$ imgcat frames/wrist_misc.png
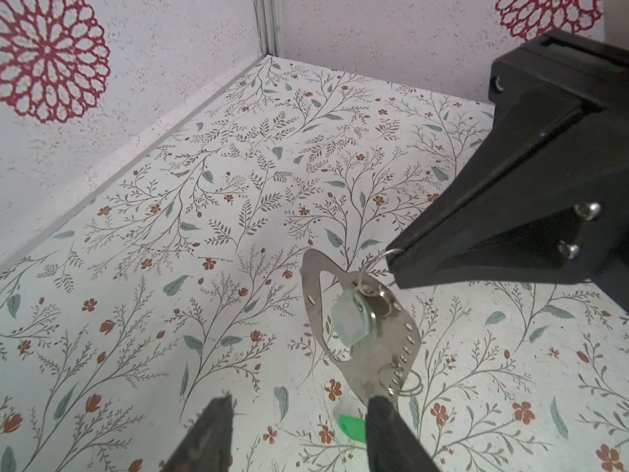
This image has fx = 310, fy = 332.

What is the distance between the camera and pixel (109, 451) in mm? Around 271 millimetres.
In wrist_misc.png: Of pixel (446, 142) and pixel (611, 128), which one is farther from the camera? Pixel (446, 142).
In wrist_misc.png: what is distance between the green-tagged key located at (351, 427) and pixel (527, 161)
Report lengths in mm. Around 256 millimetres.
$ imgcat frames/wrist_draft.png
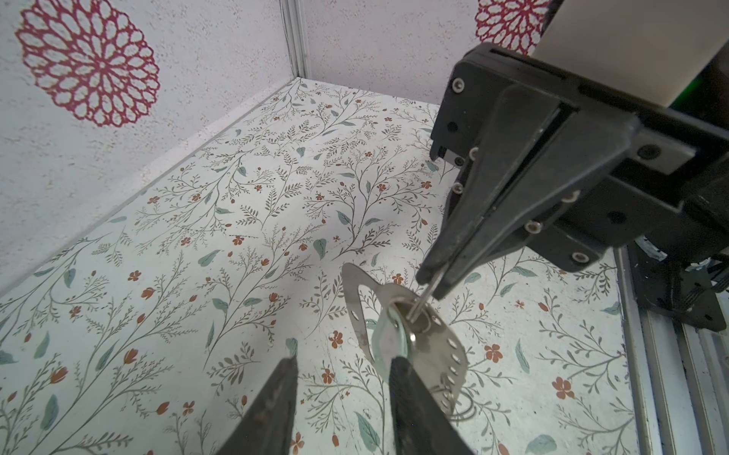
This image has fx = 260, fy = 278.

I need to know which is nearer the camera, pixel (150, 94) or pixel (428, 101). Pixel (150, 94).
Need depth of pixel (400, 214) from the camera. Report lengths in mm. Around 395 millimetres.
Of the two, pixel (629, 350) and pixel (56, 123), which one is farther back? Pixel (56, 123).
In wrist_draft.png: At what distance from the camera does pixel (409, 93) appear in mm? Around 679 millimetres.
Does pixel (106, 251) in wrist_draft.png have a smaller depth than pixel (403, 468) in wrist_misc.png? No.
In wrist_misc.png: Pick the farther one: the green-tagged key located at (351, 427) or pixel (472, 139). Pixel (472, 139).
